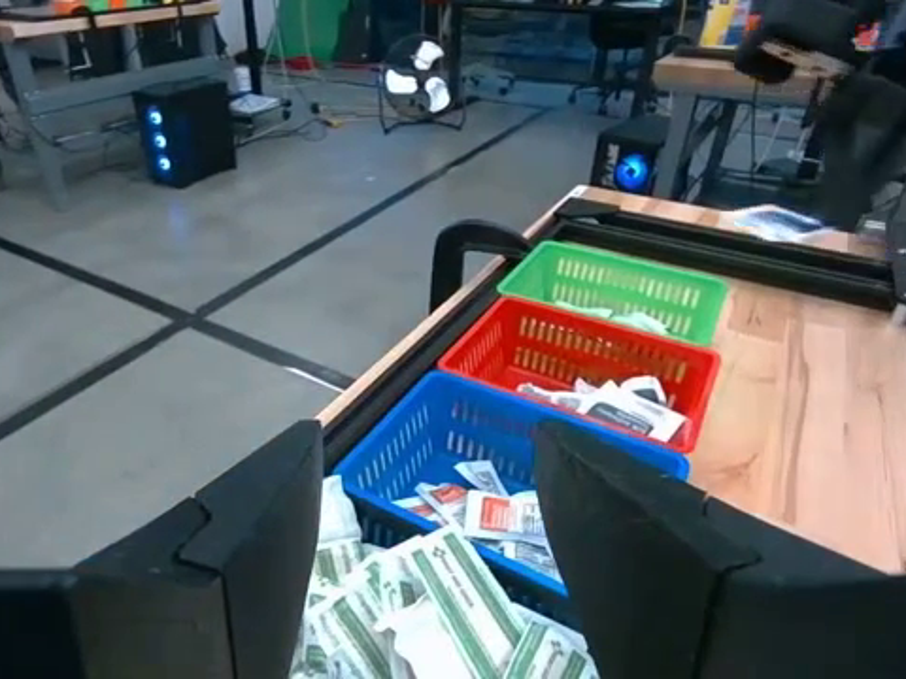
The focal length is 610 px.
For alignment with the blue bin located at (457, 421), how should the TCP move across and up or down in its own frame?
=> right by 40mm, down by 121mm
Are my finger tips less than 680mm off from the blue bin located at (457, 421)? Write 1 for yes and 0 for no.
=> 1
